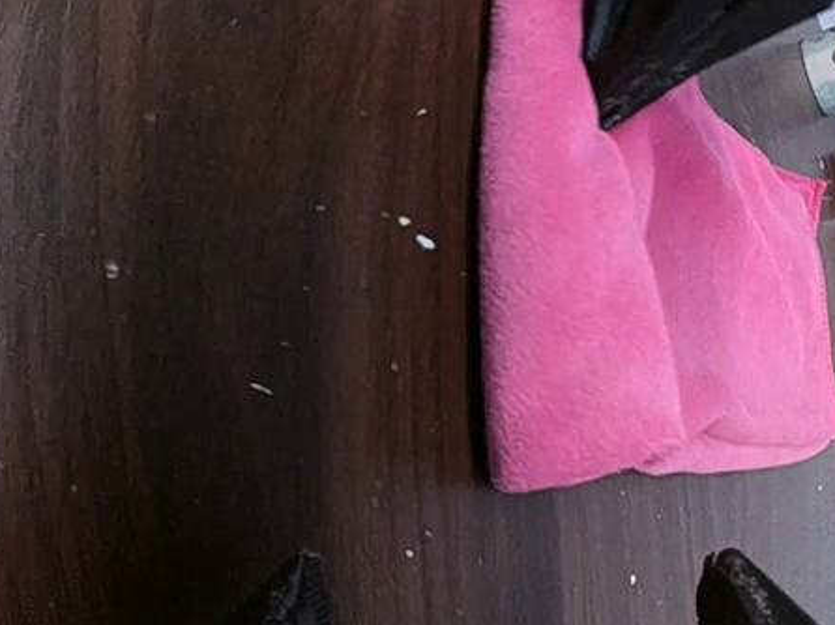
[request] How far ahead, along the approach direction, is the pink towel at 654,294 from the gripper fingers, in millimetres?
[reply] around 62 millimetres
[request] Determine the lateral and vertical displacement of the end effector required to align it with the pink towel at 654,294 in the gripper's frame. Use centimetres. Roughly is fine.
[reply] right: 3 centimetres, then up: 2 centimetres
